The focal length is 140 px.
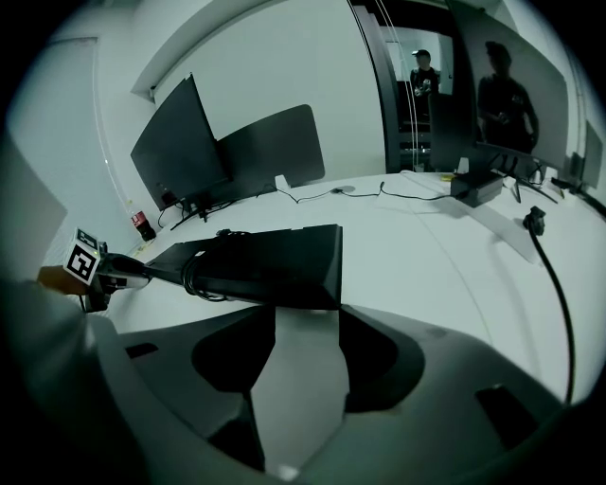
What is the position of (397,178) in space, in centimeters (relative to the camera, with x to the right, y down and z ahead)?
(27.6, -17.9, 36.6)

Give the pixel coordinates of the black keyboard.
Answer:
(276,266)

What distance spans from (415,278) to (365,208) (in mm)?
170

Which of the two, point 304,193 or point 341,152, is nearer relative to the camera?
point 304,193

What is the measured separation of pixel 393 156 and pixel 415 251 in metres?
0.670

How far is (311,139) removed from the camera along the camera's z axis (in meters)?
0.389

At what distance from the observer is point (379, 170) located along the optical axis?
1.906ft

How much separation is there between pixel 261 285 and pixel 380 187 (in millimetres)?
359

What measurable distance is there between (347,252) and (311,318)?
0.305ft

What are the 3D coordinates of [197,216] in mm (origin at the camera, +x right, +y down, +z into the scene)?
(-524, -109, 605)

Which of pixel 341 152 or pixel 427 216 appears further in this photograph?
pixel 341 152

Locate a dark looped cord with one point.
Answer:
(188, 275)

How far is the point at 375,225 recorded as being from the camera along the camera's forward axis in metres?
0.208

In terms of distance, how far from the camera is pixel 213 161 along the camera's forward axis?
14.68 inches

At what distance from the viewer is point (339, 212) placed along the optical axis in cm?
27.0

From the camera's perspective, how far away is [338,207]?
0.287m

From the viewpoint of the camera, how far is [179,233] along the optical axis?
466 millimetres

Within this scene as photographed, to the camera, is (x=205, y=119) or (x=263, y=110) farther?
(x=263, y=110)

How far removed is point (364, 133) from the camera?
0.504 metres
